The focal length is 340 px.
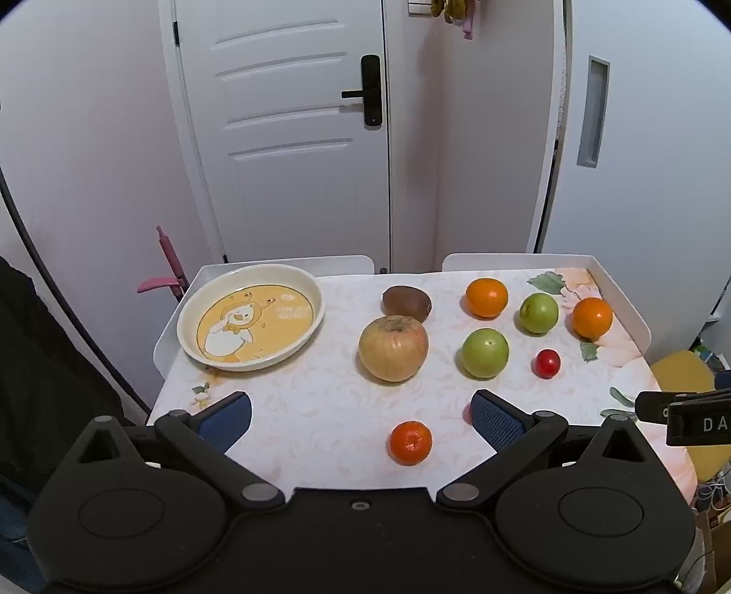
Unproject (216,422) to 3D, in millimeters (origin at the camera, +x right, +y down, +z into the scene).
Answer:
(-54, 40, 116)

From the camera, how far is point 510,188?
1.999ft

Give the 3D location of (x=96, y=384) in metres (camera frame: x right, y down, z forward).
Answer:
(-0.565, 0.145, 0.556)

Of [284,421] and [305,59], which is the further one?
[305,59]

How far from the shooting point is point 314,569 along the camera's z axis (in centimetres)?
4.2

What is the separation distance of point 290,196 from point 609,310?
1.228 m

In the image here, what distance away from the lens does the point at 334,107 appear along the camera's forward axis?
1076 mm

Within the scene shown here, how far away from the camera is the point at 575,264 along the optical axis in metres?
0.495

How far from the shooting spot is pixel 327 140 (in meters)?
1.162

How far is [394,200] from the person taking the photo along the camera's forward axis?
133.0 centimetres

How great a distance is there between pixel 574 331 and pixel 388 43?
110.9 cm

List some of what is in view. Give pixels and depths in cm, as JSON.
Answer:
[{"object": "small mandarin", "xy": [410, 441], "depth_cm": 28.6}, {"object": "kiwi", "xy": [405, 303], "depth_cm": 42.8}, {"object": "yellow duck dish", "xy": [302, 315], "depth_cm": 45.3}]

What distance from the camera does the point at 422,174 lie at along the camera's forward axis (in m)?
1.254

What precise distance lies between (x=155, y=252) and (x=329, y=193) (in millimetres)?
711

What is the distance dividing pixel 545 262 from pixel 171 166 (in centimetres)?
127.9

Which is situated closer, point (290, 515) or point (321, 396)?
point (290, 515)

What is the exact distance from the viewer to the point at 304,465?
30.0cm

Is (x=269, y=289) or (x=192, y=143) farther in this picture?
(x=192, y=143)
